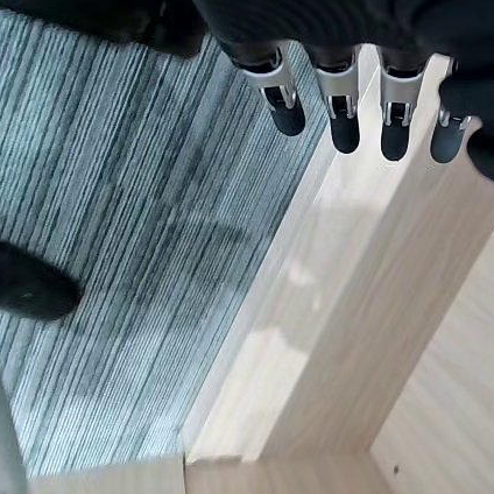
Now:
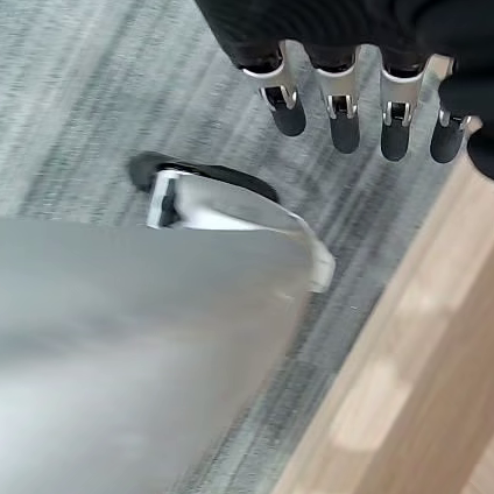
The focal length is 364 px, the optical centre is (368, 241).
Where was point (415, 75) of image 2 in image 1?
on the gripper
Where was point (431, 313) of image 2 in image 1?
hidden
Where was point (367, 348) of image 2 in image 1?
[306, 195]
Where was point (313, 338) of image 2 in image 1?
[233, 186]
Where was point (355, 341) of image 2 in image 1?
[291, 193]
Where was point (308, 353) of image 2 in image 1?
[228, 207]
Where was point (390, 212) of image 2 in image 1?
hidden
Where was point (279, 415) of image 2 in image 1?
[199, 288]
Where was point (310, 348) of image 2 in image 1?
[230, 201]
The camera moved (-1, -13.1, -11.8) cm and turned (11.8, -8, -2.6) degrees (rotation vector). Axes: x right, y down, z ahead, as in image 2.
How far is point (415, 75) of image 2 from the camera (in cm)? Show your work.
Match in image 1: it moves with the camera, so can't triangulate
Estimated depth: about 13.9 cm
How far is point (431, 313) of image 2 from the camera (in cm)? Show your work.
Match in image 1: hidden, so can't triangulate
Estimated depth: about 55.4 cm
